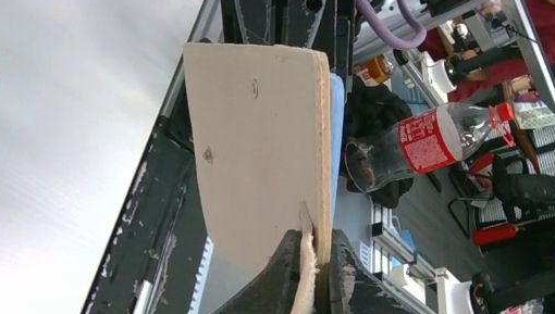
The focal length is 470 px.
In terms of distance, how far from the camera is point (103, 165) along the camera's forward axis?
1.753 ft

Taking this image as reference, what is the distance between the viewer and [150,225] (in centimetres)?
55.0

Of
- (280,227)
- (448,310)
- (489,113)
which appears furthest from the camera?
(448,310)

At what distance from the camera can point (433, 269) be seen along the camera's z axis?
1080 millimetres

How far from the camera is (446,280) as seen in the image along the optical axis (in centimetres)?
105.4

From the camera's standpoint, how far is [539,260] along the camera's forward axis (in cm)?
395.5

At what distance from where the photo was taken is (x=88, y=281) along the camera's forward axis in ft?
1.557

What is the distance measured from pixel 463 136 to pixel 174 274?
545 mm

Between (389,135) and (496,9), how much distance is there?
0.422 metres

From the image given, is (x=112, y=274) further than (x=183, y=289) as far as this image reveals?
No

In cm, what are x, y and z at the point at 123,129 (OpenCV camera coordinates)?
(-17.9, -3.1, 57.2)

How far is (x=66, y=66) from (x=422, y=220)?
3047 millimetres

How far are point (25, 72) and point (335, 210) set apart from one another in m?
0.545

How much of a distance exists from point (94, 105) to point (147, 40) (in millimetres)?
145

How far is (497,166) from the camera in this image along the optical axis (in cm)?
383.4

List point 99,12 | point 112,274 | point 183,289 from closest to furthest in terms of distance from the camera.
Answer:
point 112,274
point 183,289
point 99,12

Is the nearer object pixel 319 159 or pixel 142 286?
pixel 319 159

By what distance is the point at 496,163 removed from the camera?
12.706 feet

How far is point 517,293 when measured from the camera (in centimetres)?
97.0

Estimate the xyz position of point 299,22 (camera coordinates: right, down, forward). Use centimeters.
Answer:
(1.1, -6.3, 22.3)

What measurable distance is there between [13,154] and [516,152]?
405.3 centimetres

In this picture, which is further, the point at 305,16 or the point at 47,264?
the point at 47,264

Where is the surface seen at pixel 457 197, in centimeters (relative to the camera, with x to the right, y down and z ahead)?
(162.3, 36.3, 409.9)
